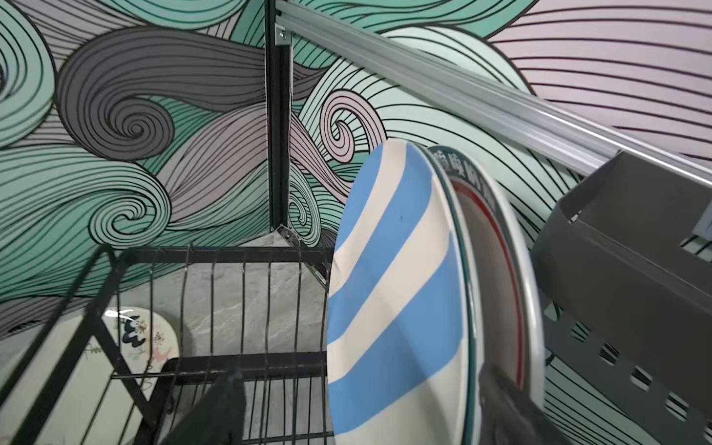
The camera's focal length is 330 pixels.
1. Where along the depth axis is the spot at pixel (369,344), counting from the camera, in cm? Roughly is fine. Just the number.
22
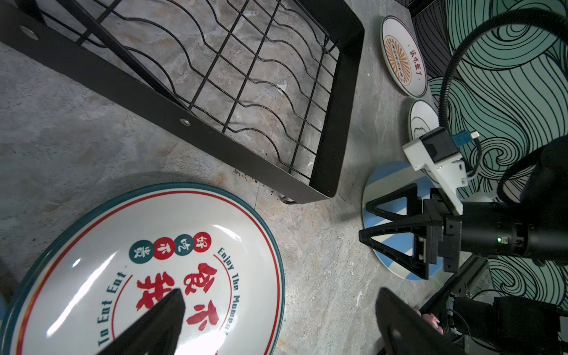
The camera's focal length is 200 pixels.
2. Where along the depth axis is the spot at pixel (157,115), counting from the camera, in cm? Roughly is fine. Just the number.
16
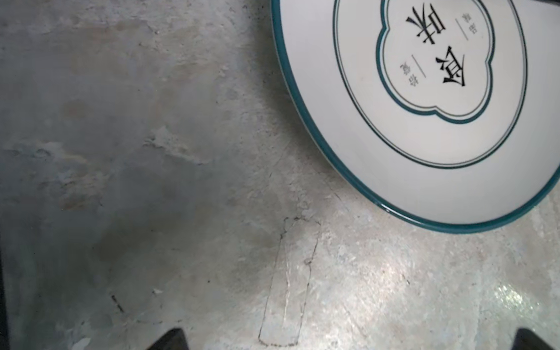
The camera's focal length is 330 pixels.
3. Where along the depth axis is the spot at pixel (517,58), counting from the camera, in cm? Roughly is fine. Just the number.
18
